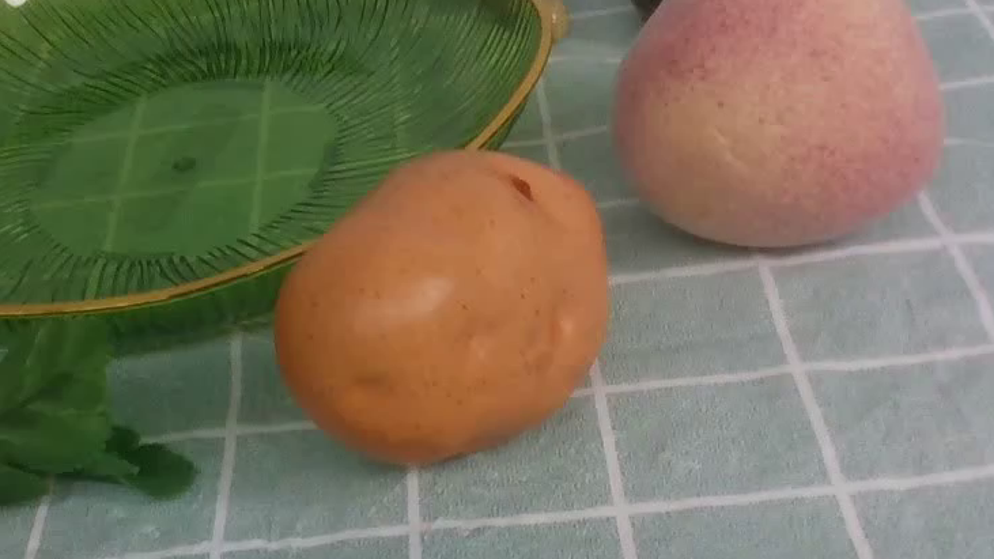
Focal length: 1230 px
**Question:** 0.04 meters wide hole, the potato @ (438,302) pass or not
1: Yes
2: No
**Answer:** 2

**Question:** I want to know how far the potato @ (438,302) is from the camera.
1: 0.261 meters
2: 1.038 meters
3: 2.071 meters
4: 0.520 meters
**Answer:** 1

